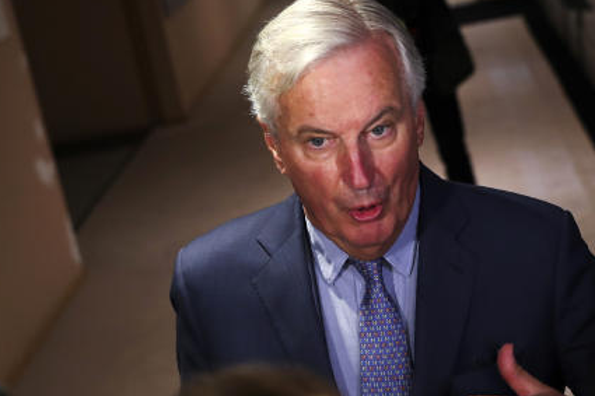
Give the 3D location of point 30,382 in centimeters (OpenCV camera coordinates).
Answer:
(-105, 73, 450)

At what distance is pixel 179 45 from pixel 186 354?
7.29m

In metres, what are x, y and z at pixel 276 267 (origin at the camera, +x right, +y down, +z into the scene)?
(-0.03, 0.10, 1.64)

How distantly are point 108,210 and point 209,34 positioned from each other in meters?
3.79

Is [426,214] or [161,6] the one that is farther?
[161,6]

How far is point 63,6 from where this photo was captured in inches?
325

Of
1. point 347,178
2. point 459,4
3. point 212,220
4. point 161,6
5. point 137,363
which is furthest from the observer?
point 459,4

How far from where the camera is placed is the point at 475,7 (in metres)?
11.4

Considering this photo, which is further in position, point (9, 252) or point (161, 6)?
point (161, 6)

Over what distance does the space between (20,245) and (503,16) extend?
6.80 m

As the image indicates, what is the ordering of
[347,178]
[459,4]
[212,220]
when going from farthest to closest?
[459,4]
[212,220]
[347,178]

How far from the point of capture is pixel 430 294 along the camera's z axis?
158cm

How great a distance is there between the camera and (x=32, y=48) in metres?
8.43

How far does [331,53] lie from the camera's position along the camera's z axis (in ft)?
5.06

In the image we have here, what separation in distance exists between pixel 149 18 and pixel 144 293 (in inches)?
139

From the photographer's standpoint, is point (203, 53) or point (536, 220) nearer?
point (536, 220)

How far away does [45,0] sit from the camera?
8.25m

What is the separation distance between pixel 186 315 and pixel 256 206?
4394mm

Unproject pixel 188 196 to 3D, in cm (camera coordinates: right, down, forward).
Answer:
(-63, -1, 659)

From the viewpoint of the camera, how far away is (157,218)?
631cm

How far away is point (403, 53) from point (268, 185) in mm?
4898

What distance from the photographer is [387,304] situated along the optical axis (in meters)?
1.60

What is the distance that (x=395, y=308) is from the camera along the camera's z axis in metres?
1.59
